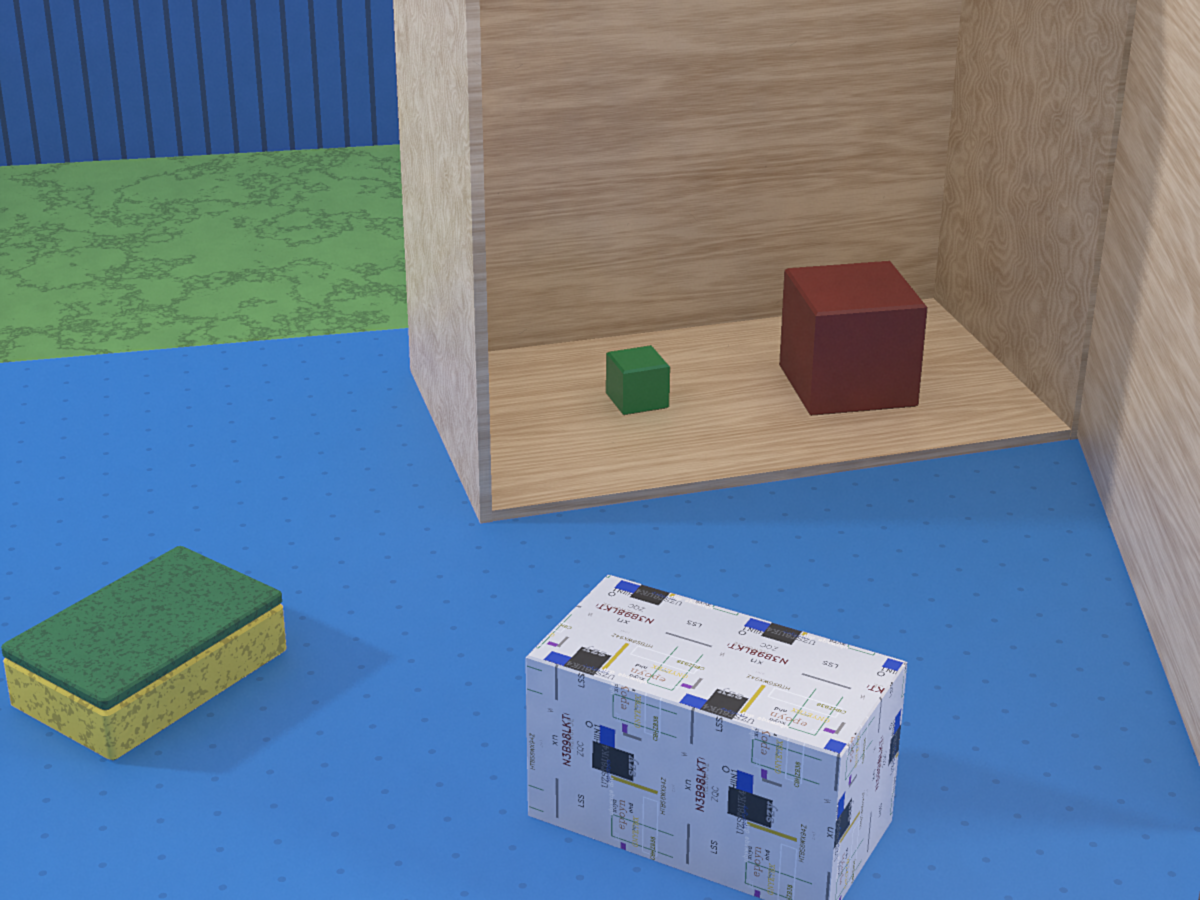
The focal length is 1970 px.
From the viewpoint of this photo, the box at x=713, y=741 is 70.3cm away.
From the viewpoint of this photo, the spot at pixel x=646, y=318 is 113.3cm away.
From the viewpoint of this photo, the spot at pixel x=321, y=145 is 380.1cm away.
From the viewpoint of this photo, the sponge at x=144, y=650 is 80.9cm away.
From the viewpoint of this photo, the block at x=637, y=380 is 103.8cm away.
From the viewpoint of this photo, the spot at pixel x=774, y=142 is 110.3cm away.
The spot at pixel x=641, y=798 lies at roughly 73.2cm from the camera.
Relative to the camera, the spot at pixel x=1089, y=484 sits at a depth of 99.7cm.
